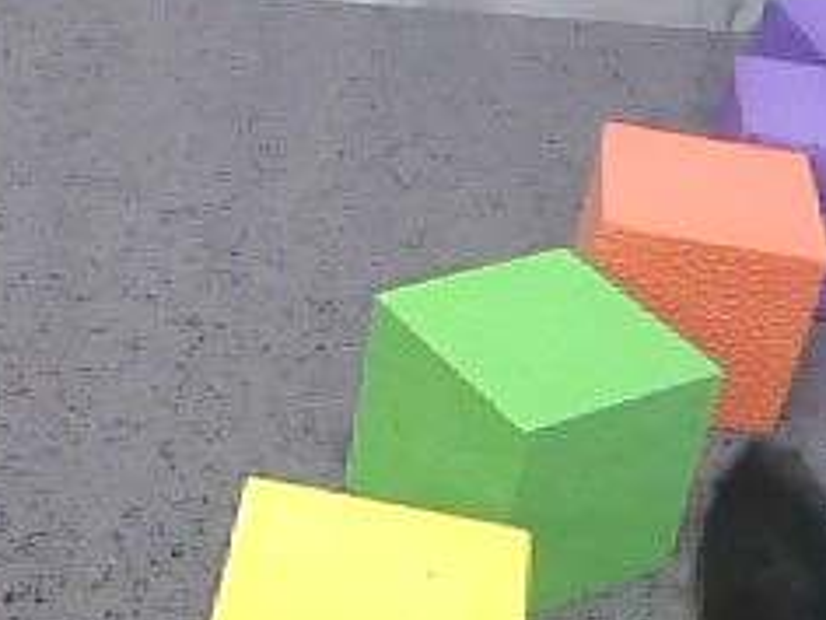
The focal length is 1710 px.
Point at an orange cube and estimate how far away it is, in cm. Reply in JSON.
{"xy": [708, 225], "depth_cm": 46.3}
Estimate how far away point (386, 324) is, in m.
0.419
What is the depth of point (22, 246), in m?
0.544
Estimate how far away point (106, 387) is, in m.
0.484
